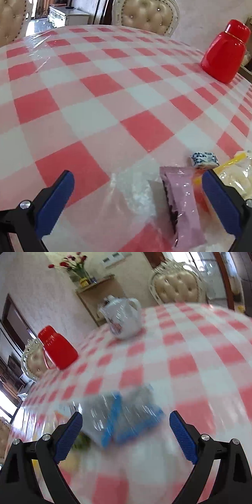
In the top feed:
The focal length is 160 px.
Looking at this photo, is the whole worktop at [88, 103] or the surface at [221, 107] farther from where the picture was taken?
the surface at [221, 107]

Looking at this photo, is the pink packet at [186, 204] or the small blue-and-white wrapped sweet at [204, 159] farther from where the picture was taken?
the small blue-and-white wrapped sweet

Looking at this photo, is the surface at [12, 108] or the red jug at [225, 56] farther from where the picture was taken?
the red jug at [225, 56]

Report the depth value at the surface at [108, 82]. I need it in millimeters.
260 millimeters

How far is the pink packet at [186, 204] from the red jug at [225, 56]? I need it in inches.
19.2 inches

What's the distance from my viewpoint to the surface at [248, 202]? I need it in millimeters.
59 millimeters

